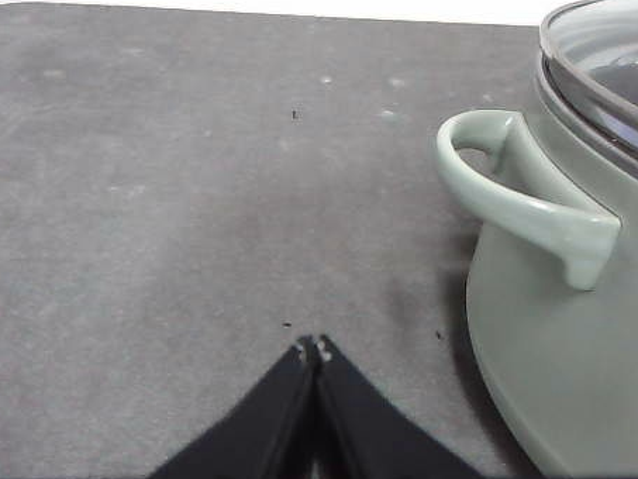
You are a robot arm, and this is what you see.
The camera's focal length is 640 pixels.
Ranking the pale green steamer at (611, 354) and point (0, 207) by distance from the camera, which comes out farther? point (0, 207)
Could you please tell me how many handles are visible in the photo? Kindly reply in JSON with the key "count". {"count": 1}
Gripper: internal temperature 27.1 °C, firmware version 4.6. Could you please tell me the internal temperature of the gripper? It is 27.1 °C.
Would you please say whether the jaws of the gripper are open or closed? The gripper's jaws are closed.
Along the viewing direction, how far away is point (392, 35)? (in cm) 68.4 centimetres
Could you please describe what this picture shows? A pale green pot-like appliance with a glass lid stands at the right of a speckled grey surface, with the dark tips of a gripper at the bottom.
